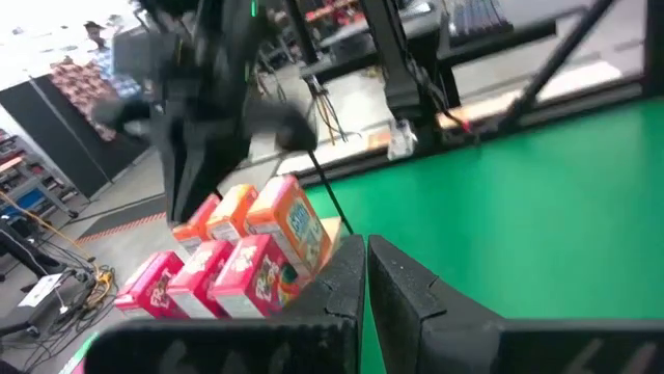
I need to know: is point column 200, row 250 over 0.17m from the camera?
yes

Camera distance of point column 576, row 314? Roughly is fine.
0.32m

Looking at this photo, what's the depth of point column 165, row 174? Roughly is fine.
0.27m

How far back from the lens is point column 227, row 55? Roughly is fine.
0.27m

is the camera less than 0.03m away from point column 361, row 288
no

Is the camera more than 2m away from point column 50, row 298?
yes

